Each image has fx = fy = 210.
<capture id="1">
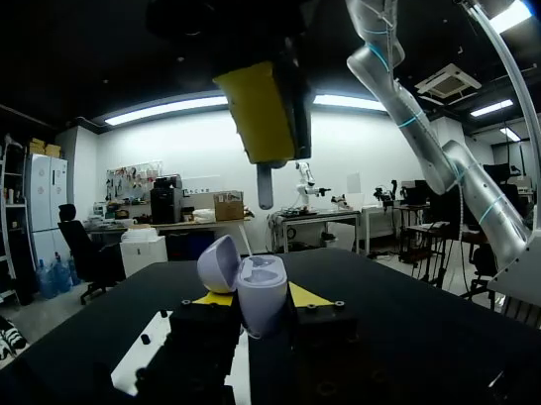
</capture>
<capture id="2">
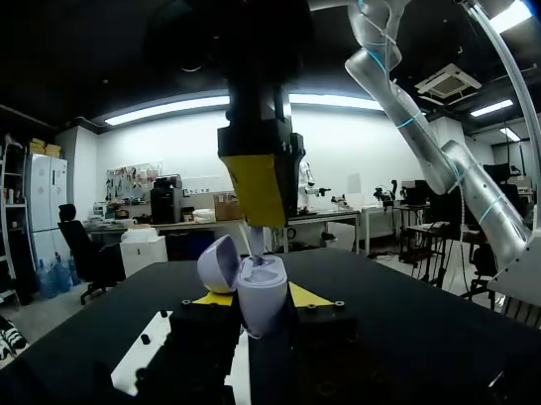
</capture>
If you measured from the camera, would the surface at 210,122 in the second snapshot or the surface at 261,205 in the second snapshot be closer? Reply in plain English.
Comparing the surface at 210,122 in the second snapshot and the surface at 261,205 in the second snapshot, the smaller distance from the camera belongs to the surface at 261,205 in the second snapshot.
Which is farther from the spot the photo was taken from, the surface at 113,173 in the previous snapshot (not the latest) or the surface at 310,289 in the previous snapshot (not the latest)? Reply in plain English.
Of the pair the surface at 113,173 in the previous snapshot (not the latest) and the surface at 310,289 in the previous snapshot (not the latest), the one farther out is the surface at 113,173 in the previous snapshot (not the latest).
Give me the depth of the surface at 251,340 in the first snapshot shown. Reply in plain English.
Relative to the camera, the surface at 251,340 in the first snapshot shown sits at a depth of 0.24 meters.
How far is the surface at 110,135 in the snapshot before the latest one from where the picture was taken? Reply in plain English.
From where the picture was taken, the surface at 110,135 in the snapshot before the latest one is about 2.93 meters away.
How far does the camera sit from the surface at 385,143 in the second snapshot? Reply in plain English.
Relative to the camera, the surface at 385,143 in the second snapshot sits at a depth of 3.35 meters.
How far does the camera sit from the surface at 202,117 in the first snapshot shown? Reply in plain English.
The distance from the camera to the surface at 202,117 in the first snapshot shown is 3.10 meters.
